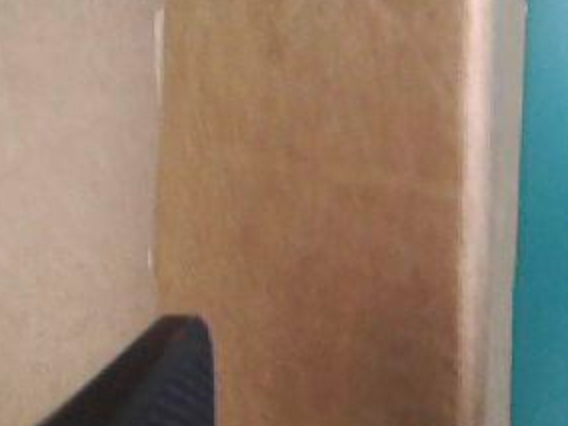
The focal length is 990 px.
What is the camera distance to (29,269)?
264mm

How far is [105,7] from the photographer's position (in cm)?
25.0

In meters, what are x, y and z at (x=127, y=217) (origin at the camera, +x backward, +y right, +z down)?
(-0.255, -0.039, 0.001)

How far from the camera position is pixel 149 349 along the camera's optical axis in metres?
0.112

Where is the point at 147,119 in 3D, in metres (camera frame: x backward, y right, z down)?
(-0.250, -0.034, -0.024)

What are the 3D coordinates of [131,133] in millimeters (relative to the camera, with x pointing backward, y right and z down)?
(-252, -38, -20)

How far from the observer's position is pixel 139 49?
0.817ft

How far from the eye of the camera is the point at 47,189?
0.852ft

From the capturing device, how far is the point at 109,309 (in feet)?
0.849

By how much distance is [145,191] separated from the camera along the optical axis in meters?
0.253

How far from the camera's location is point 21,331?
26.6cm

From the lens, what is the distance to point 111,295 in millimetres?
258
